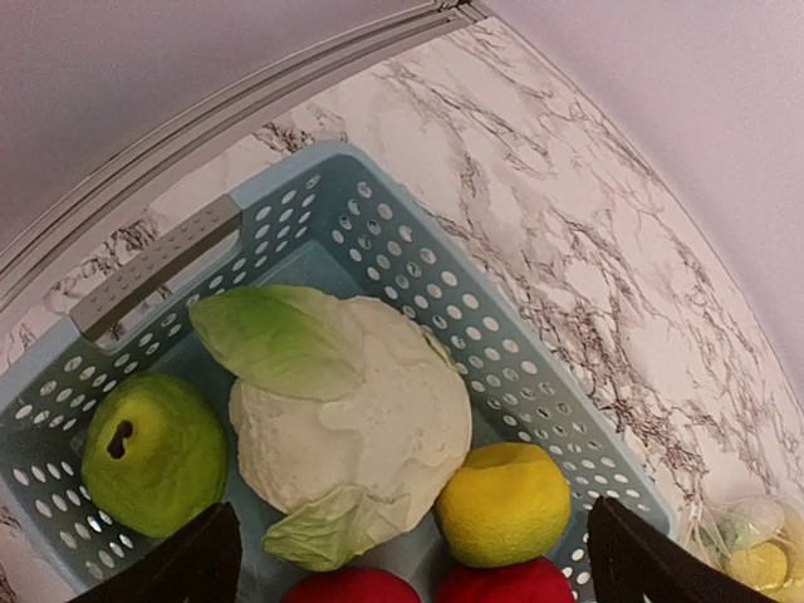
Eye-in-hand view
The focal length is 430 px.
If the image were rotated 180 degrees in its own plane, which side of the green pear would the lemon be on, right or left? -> Left.
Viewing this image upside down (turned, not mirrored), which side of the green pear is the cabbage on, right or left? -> Left.
